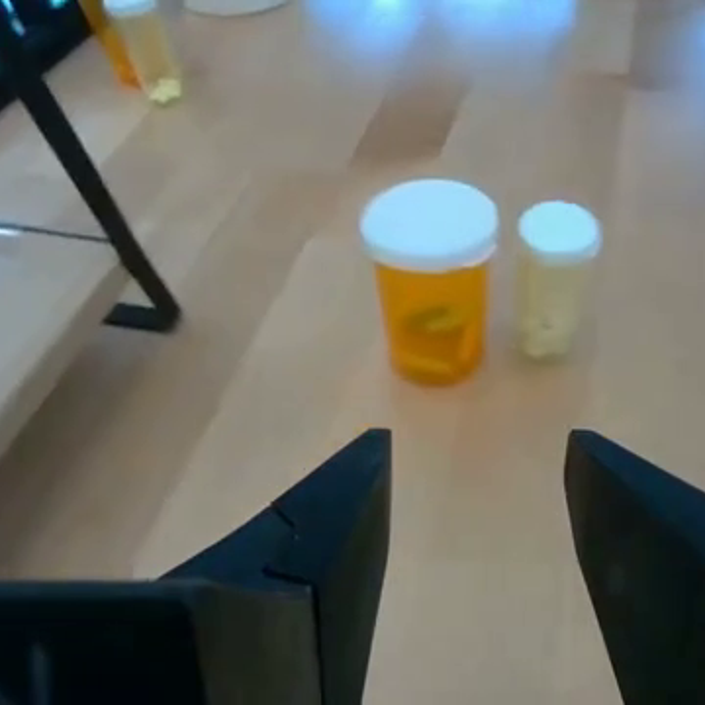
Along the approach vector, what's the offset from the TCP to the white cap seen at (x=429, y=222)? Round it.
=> 11 cm
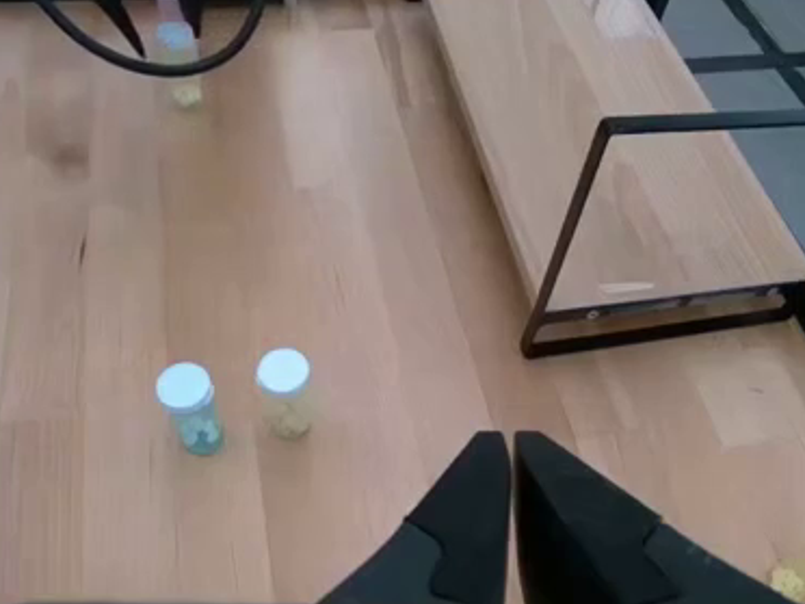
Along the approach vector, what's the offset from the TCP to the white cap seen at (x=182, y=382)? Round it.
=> 23 cm
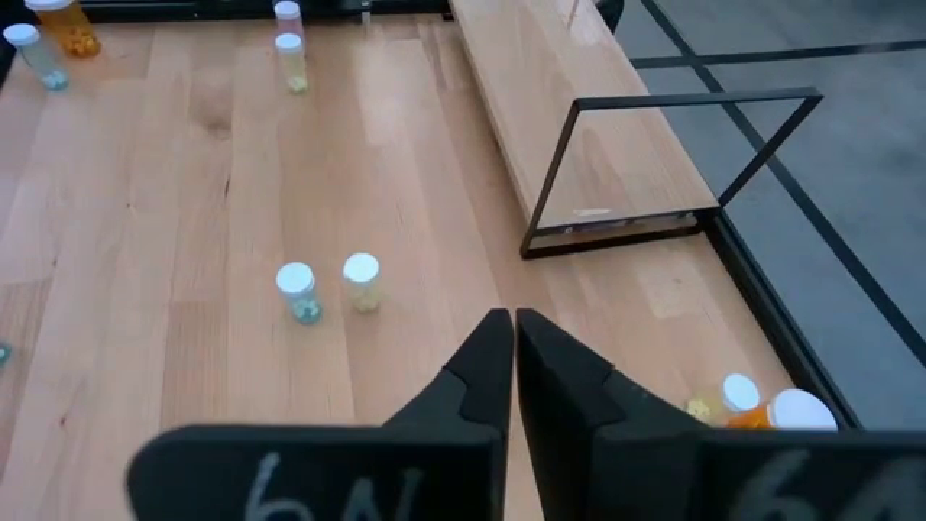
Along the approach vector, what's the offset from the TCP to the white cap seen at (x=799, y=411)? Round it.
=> 18 cm
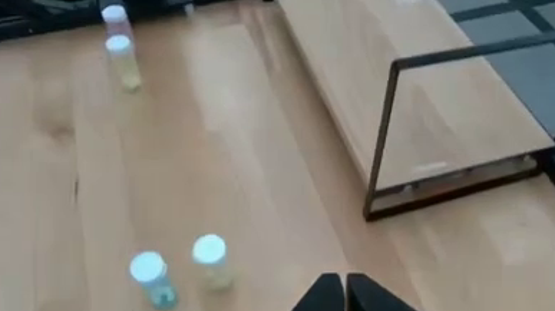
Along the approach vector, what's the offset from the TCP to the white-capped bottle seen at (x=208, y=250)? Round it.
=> 24 cm
